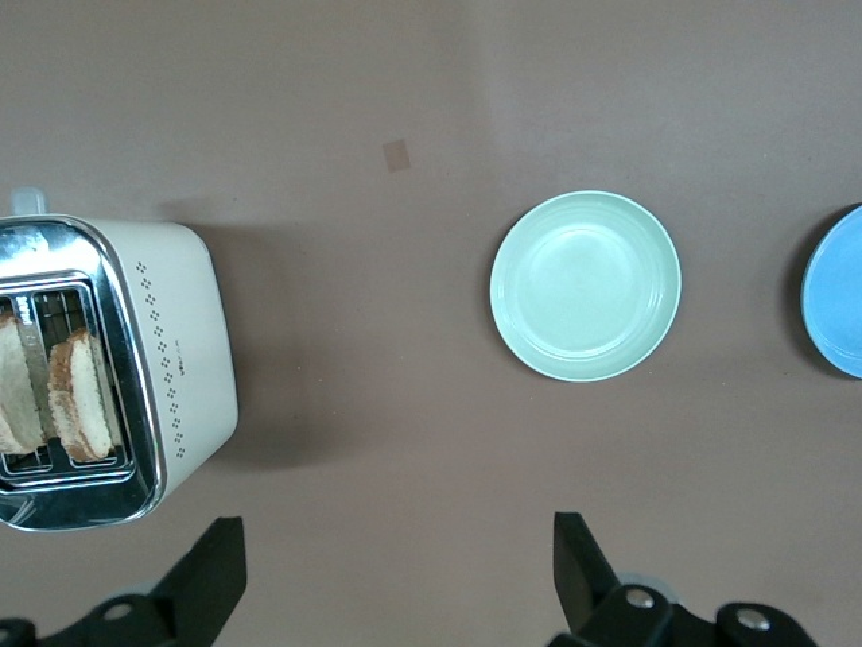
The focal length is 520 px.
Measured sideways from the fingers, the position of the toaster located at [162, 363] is 0.215 meters to the left.
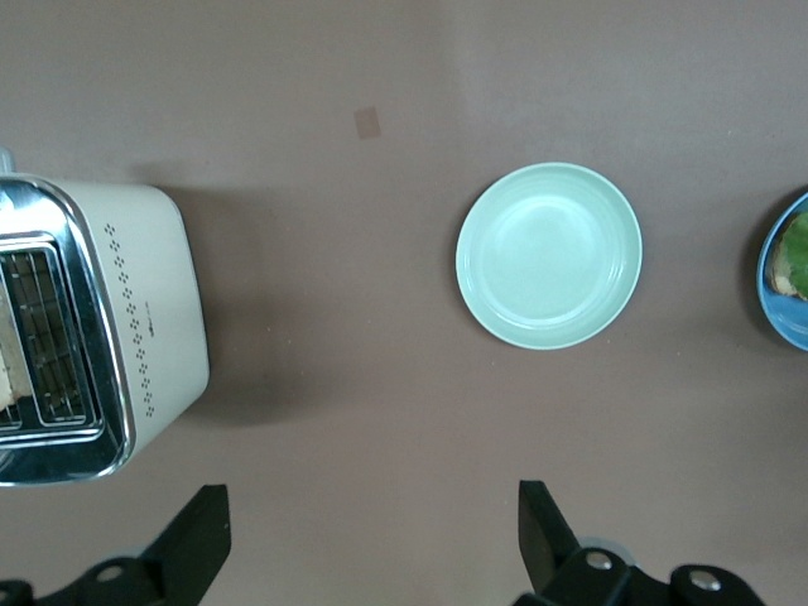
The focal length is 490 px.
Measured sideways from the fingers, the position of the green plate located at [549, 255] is 0.166 meters to the right.
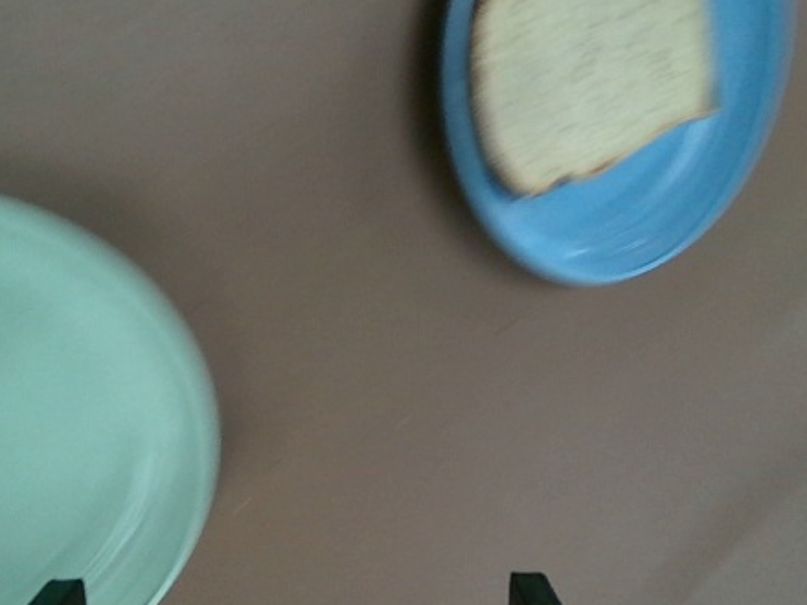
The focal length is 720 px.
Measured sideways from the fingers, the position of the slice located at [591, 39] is 0.115 meters to the right.
